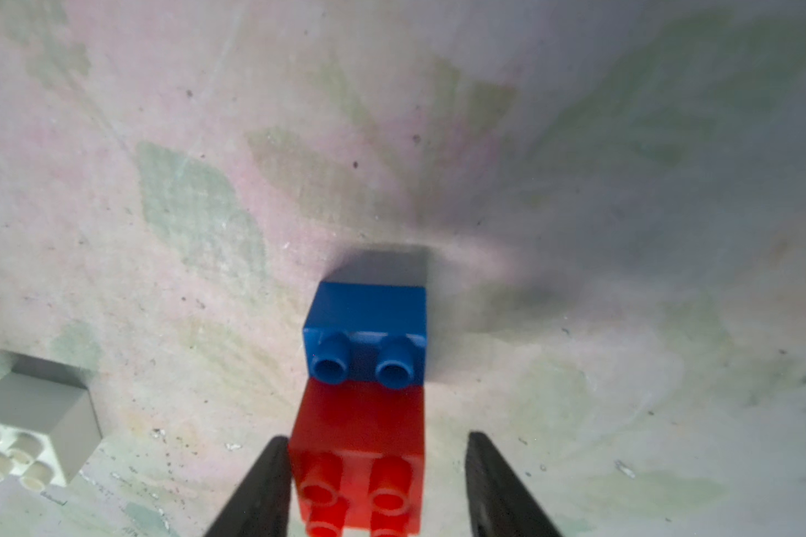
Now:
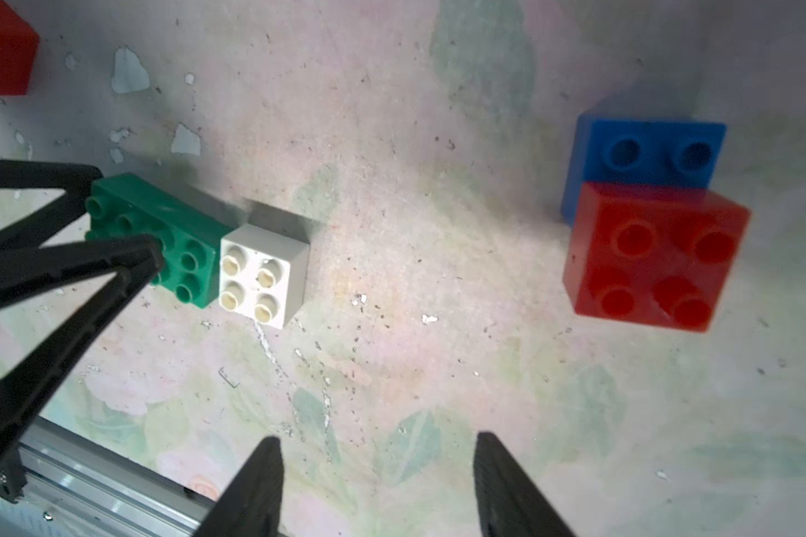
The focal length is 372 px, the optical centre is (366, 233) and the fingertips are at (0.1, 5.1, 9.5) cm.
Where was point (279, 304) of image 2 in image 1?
[53, 468]
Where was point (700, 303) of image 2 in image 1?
[392, 536]
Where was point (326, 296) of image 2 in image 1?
[123, 431]
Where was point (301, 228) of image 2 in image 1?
[72, 375]
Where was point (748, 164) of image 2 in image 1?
[483, 325]
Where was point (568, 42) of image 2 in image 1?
[288, 215]
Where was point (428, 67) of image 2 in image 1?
[148, 233]
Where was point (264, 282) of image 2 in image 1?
[27, 453]
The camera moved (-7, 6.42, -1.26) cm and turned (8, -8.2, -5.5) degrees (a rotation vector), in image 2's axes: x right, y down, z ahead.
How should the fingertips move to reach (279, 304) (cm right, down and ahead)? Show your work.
Same point in image 1: (53, 468)
Lens distortion: small
Corrected for the turn = (53, 468) rotated by (-8, 8.2, 5.5) degrees = (89, 486)
Disparity in x = 89 − 279 = -190 px
Pixels from centre = 89 − 366 = -277 px
Depth = (focal length × move right − pixels from centre × move ahead) ÷ disparity = (372 × (-7) − (-277) × (-1.26)) ÷ (-190) = (-2604 − 349.02) ÷ (-190) = -2953.02 ÷ (-190) = 15.5 cm
Right of the camera ≈ -3.6 cm
Down from the camera ≈ 2.8 cm
Offset = (right, down, depth) − fingertips = (-3.6, 2.8, 15.5) − (0.1, 5.1, 9.5) = (-3.7, -2.3, 6.0) cm
If I closed now, would that point be between the fingertips? no
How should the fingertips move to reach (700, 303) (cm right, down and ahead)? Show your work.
Same point in image 1: (392, 536)
Lens distortion: small
Corrected for the turn = (392, 536) rotated by (-8, 8.2, 5.5) degrees = (417, 645)
Disparity in y = 645 − 303 = 342 px
Pixels from centre = 645 − 233 = 412 px
Depth = (focal length × move down − pixels from centre × move ahead) ÷ disparity = (372 × 6.42 − 412 × (-1.26)) ÷ 342 = (2388.24 − (-519.12)) ÷ 342 = 2907.36 ÷ 342 = 8.5 cm
Right of the camera = (x − centre x) × depth ÷ focal length = (700 − 366) × 8.5 ÷ 372 = 7.6 cm
Down from the camera = (y − centre y) × depth ÷ focal length = (303 − 233) × 8.5 ÷ 372 = 1.6 cm
Offset = (right, down, depth) − fingertips = (7.6, 1.6, 8.5) − (0.1, 5.1, 9.5) = (7.5, -3.5, -1.0) cm
If I closed now, would that point be between the fingertips? no
